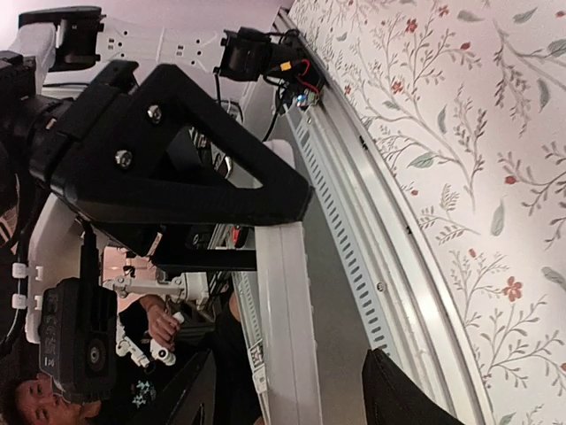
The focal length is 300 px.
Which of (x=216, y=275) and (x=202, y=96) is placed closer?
(x=202, y=96)

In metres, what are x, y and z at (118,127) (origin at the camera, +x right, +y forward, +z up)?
(-0.058, 0.093, 0.029)

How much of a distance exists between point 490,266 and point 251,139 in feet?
0.72

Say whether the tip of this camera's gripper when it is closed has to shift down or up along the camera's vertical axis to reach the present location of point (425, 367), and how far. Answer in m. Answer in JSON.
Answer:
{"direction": "down", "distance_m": 0.103}

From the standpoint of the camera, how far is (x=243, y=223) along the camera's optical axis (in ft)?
0.33

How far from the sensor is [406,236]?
0.966ft

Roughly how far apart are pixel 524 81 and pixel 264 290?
249 mm

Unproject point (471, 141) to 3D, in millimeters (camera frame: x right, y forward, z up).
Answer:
(164, 225, 61)

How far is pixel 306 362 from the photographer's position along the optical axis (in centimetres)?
8.8

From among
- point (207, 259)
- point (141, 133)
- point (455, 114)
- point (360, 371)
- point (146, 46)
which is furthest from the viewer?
point (146, 46)

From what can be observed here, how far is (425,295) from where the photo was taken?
265 millimetres

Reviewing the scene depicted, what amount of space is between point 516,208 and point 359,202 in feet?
0.63

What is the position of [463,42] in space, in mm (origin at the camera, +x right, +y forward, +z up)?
(169, 220, 158)

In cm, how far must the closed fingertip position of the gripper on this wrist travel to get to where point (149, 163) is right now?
8.7

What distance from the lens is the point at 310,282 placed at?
0.45 metres

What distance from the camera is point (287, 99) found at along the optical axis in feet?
1.74

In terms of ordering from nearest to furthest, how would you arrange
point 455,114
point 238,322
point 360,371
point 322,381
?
point 455,114 < point 360,371 < point 322,381 < point 238,322

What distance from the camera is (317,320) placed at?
426 mm

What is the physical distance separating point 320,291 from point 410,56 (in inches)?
13.05

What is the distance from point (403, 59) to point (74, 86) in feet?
2.42

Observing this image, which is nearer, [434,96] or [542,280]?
[542,280]

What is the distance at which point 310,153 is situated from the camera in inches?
18.11

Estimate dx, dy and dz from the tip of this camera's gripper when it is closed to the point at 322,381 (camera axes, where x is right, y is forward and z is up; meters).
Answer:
(0.056, 0.314, -0.206)

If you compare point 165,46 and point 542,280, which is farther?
point 165,46

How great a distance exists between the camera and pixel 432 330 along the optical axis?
0.829 feet

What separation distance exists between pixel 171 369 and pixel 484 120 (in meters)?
1.00

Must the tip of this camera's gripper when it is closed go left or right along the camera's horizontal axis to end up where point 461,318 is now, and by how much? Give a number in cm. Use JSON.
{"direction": "right", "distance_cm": 15.6}
